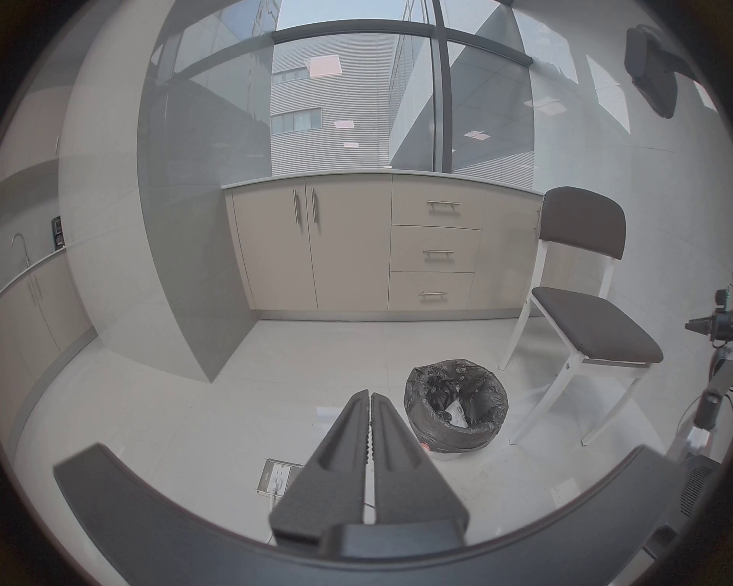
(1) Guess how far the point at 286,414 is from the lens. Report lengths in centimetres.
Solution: 61.5 centimetres.
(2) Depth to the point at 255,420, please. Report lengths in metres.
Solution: Around 0.573 metres.
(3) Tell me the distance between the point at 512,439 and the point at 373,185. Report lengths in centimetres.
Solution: Estimated: 111.0 centimetres.
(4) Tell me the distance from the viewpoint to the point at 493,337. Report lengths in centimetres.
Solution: Roughly 98.4 centimetres from the viewpoint.
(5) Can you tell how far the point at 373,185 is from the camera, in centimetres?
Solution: I'd estimate 77.5 centimetres.
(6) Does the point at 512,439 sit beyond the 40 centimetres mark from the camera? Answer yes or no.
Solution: yes
